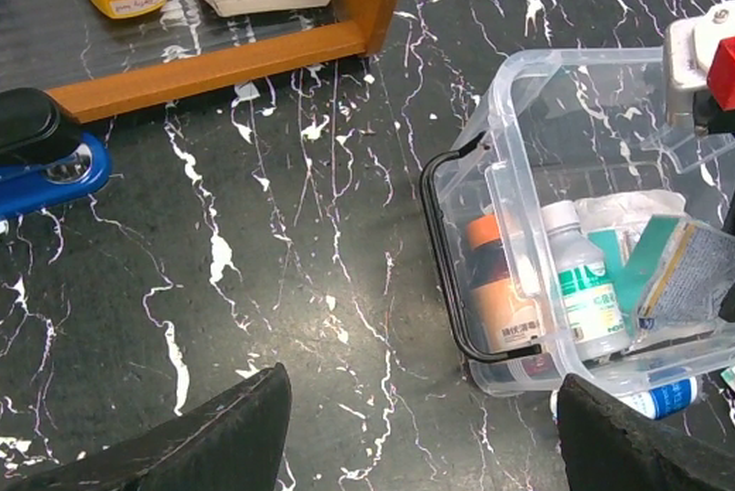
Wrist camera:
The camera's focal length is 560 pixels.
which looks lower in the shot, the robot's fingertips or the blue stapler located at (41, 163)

the robot's fingertips

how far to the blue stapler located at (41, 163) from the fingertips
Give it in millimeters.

approx. 241 mm

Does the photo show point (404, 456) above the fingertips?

no

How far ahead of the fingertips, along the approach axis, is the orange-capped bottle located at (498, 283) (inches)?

approx. 5.5 in

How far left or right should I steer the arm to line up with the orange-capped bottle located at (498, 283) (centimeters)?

right 4.2 cm

